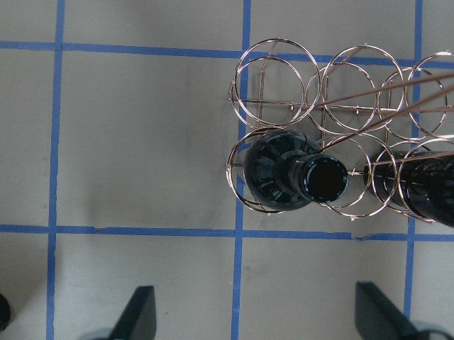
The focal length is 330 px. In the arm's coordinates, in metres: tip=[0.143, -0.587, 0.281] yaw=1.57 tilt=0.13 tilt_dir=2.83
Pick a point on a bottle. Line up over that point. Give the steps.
Bottle: pixel (289, 175)
Spot straight below the gripper: (230, 220)
Error right in the picture ≈ 0.031 m
Error up in the picture ≈ 0.057 m
Picture right, in the arm's axes = (cos(yaw), sin(yaw)) = (cos(1.57), sin(1.57)) = (0.001, 1.000)
Picture up, in the arm's axes = (-sin(yaw), cos(yaw)) = (-1.000, 0.001)
Move = error right · picture right + error up · picture up = 0.031 · (0.001, 1.000) + 0.057 · (-1.000, 0.001) = (-0.057, 0.031) m
Goal = tip + move = (0.143, -0.587) + (-0.057, 0.031) = (0.086, -0.556) m
Distance to move = √((-0.057)² + 0.031²) = 0.065 m
Lined up before the move (within 0.02 m)? 0.065 ≥ 0.02, so no
